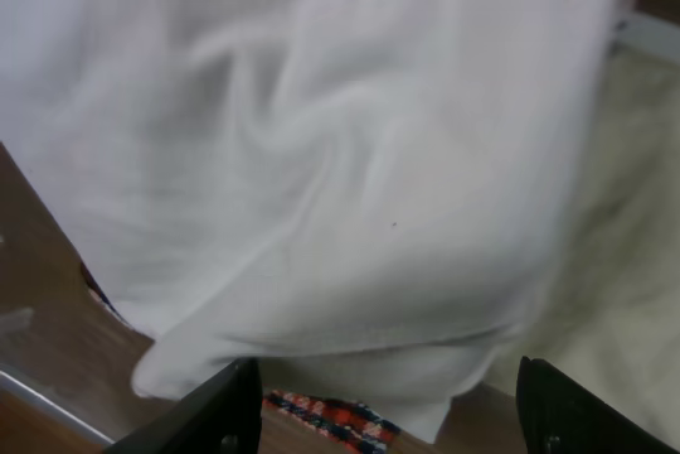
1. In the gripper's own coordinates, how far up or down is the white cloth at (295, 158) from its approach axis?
Up by 3.6 centimeters.
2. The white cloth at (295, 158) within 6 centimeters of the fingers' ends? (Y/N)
N.
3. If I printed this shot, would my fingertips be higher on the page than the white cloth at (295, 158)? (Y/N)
N.
